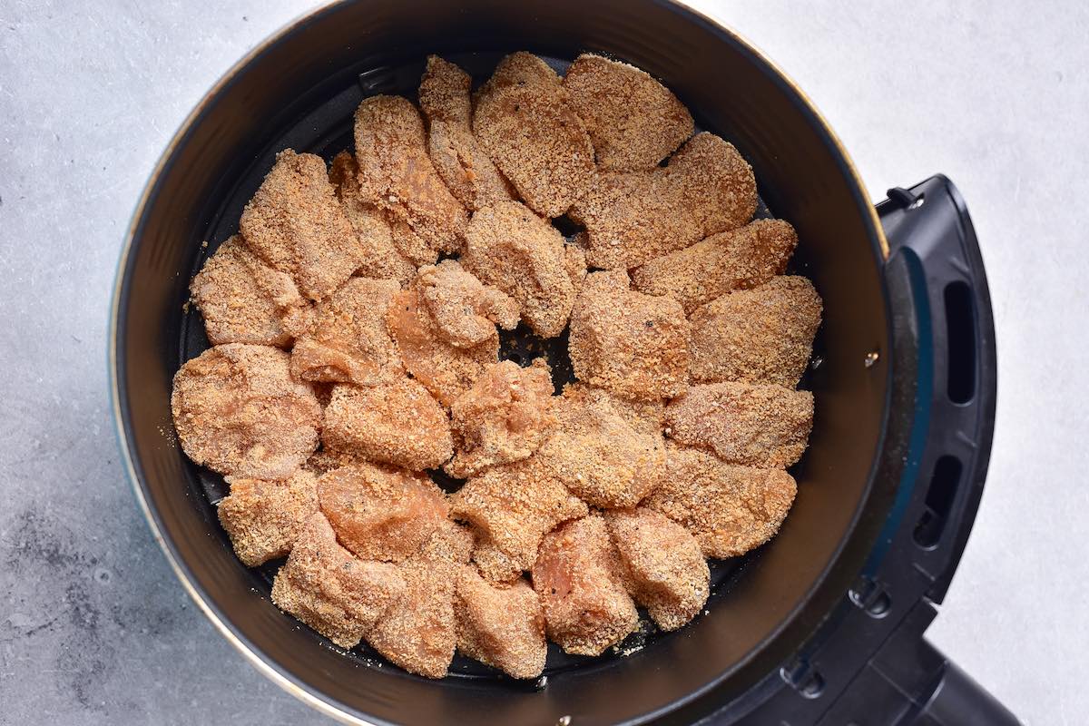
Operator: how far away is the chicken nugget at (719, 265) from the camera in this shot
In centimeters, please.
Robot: 35.3 cm
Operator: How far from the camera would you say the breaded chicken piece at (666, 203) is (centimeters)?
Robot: 35.8 cm
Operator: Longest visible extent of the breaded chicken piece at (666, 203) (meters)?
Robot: 0.050 m
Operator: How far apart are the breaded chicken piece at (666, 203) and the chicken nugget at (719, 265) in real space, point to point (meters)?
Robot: 0.023 m
